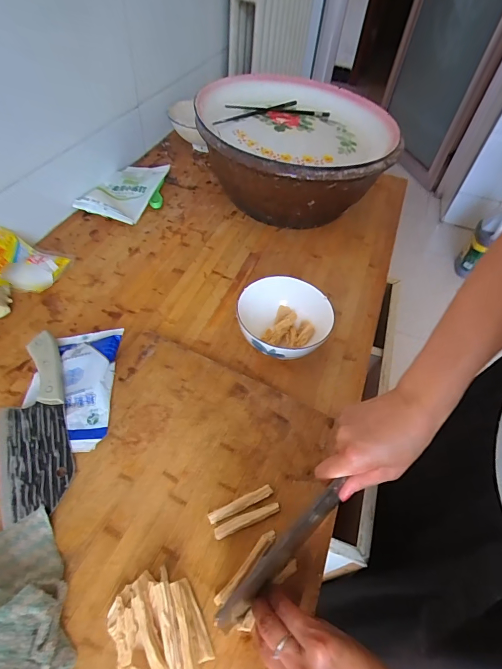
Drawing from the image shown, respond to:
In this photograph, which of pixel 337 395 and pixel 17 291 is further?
pixel 17 291

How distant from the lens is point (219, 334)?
586 mm

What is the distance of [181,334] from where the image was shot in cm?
58.0

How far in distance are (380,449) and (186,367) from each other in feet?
0.939

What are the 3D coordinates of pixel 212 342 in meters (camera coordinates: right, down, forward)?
(-0.060, 0.013, 0.573)

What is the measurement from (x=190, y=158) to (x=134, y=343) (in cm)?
61.5

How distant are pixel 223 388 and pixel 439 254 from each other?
5.841ft

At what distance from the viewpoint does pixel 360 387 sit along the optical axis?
0.545 metres

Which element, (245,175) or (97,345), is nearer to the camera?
(97,345)

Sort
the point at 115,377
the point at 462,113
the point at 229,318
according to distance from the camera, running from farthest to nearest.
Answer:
the point at 462,113 → the point at 229,318 → the point at 115,377

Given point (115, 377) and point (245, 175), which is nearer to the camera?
point (115, 377)

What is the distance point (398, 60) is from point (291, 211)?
2.098 meters

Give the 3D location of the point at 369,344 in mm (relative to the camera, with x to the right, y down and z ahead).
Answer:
(190, 16, 592)

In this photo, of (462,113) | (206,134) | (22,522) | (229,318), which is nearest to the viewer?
(22,522)

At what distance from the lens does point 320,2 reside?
1.529 meters

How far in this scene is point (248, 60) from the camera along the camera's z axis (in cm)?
131.5

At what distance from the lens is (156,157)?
3.034 feet

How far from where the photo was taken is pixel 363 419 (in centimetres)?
34.5

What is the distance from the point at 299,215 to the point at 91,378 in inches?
18.89

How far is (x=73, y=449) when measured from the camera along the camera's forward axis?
1.437 feet

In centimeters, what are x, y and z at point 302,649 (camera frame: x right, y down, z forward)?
(4.0, 24.8, 29.0)

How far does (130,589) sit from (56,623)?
0.064m

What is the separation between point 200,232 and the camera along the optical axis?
0.745 meters
